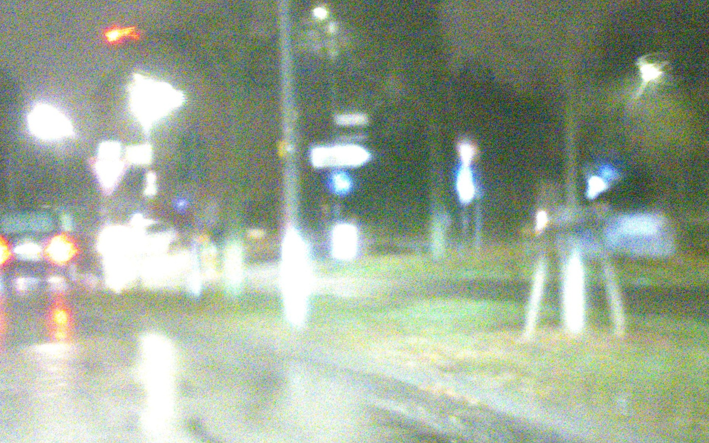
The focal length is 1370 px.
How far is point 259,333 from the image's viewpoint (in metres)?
16.8

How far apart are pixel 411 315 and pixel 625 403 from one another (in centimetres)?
926

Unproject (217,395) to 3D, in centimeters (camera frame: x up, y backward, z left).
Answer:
(-150, -1186, 118)

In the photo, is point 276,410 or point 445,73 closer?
point 276,410

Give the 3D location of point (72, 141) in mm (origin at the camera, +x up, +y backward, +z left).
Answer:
(1576, -27300, 5600)

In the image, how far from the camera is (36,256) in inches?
1270

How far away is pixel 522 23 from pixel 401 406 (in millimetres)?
5464

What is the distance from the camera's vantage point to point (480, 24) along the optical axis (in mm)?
15020

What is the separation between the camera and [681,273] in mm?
26055

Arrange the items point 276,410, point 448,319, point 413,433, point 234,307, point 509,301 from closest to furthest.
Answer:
1. point 413,433
2. point 276,410
3. point 448,319
4. point 509,301
5. point 234,307

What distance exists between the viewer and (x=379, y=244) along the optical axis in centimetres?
3648

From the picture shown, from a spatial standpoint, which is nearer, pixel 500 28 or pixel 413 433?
pixel 413 433

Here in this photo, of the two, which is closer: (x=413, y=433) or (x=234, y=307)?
(x=413, y=433)

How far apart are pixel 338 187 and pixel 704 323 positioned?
20.9 m

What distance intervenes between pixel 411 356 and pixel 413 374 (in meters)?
1.02

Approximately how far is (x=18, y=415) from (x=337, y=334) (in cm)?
592

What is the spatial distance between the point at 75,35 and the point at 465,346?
12059 millimetres

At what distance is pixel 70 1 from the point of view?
76.9 feet

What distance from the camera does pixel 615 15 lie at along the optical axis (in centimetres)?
1368

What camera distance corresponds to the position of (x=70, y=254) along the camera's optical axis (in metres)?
27.4

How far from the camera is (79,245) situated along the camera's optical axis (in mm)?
27408

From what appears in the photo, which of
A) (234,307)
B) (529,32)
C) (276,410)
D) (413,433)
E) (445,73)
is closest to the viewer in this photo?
(413,433)

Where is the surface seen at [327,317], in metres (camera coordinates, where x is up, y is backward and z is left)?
(-1.36, -19.63, 0.39)
